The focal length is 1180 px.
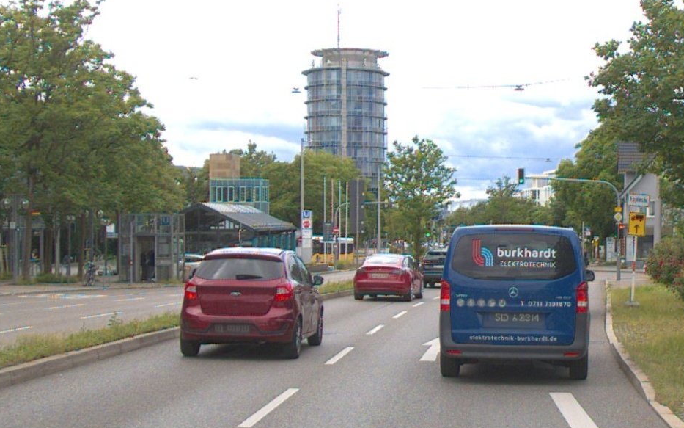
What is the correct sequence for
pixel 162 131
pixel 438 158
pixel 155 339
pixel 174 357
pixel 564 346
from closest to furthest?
pixel 564 346
pixel 174 357
pixel 155 339
pixel 438 158
pixel 162 131

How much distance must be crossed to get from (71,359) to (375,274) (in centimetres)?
2195

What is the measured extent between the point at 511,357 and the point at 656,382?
1.71 meters

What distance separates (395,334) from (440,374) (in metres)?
7.44

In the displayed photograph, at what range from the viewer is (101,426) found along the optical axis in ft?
35.3

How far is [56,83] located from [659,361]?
42704mm

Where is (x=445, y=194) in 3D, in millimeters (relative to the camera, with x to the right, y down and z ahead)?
(5682, -1034, 64965)

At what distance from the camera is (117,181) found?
6699cm

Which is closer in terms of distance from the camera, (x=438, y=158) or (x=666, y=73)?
(x=666, y=73)

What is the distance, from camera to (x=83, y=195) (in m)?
58.2

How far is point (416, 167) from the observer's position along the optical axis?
6462cm

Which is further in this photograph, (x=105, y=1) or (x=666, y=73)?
(x=105, y=1)

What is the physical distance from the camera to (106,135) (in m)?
56.8

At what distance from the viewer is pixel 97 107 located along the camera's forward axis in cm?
5631

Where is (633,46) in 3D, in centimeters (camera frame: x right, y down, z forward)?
(788, -434, 3157)

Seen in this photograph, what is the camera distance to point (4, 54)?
61933 mm

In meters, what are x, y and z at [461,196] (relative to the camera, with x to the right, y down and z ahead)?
(6.61, -0.92, 65.22)

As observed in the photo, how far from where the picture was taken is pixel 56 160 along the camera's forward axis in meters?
60.9

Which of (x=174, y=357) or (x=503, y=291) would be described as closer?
(x=503, y=291)

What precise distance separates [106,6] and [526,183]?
26.3 meters

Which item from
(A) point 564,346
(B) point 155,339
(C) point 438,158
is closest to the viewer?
(A) point 564,346

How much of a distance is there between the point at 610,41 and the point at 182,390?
63.5 feet

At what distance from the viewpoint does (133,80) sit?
198 feet
